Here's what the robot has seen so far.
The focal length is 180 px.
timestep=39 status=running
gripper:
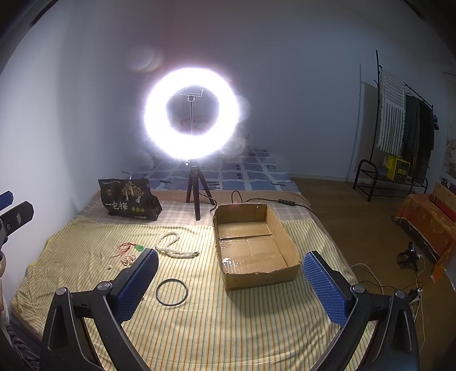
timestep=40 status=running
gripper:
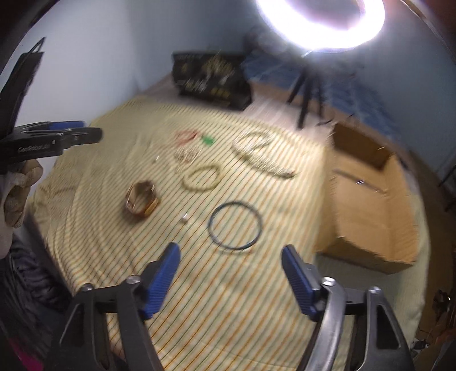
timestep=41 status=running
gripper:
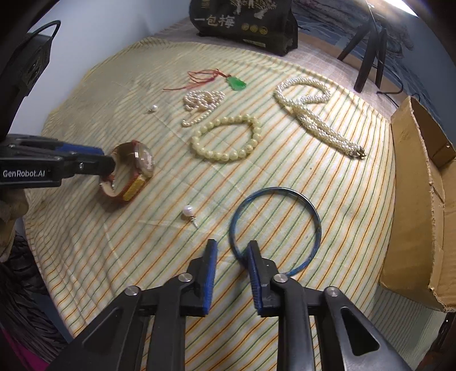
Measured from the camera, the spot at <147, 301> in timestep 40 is 6.1 cm away.
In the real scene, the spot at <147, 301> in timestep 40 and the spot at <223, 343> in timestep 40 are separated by 15.8 cm, point to point.
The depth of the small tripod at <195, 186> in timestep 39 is 58.1 cm.
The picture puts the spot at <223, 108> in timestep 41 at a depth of 17.3 cm.
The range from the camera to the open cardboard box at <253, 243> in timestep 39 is 47.0 cm.
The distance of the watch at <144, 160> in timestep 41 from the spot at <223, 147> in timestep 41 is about 7.4 cm.
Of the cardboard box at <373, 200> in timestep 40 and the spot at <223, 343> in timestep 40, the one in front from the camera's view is the spot at <223, 343> in timestep 40.
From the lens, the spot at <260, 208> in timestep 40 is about 24.8 cm away.
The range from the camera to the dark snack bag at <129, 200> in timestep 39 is 54.0 cm.
